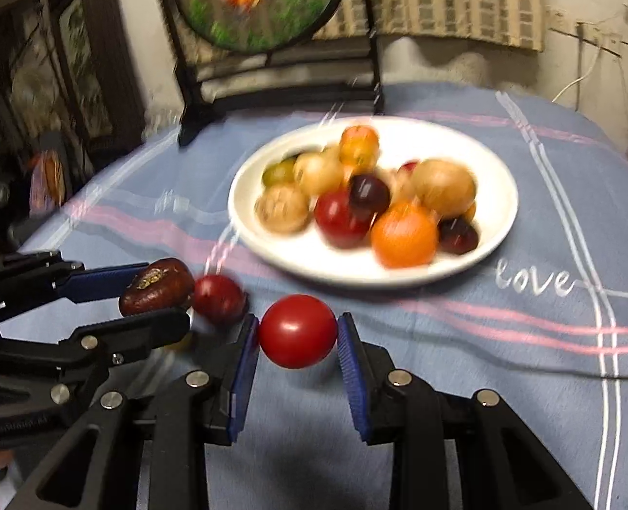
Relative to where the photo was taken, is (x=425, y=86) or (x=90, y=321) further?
(x=425, y=86)

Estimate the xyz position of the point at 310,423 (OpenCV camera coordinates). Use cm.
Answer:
(-0.1, 9.2, 14.3)

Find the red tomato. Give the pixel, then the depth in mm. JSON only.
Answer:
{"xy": [298, 331], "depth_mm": 112}

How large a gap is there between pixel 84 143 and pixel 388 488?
2.161 m

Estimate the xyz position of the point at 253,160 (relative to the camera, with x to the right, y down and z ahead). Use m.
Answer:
(-0.063, -0.099, 0.298)

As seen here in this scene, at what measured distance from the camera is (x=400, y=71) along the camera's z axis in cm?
88.3

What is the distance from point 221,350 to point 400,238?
0.418 ft

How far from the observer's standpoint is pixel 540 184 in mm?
239

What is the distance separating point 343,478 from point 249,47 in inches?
21.34

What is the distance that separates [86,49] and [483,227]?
183.9 cm

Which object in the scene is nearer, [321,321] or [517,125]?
[321,321]

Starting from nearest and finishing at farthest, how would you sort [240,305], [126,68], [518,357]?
[518,357] < [240,305] < [126,68]

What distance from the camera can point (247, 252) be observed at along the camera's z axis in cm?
24.3

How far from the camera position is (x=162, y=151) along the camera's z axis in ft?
1.538

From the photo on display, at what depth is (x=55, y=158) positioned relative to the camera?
1272 mm

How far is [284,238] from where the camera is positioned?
0.239 meters

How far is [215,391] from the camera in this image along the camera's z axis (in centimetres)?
7.4

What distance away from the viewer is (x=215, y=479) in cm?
12.2
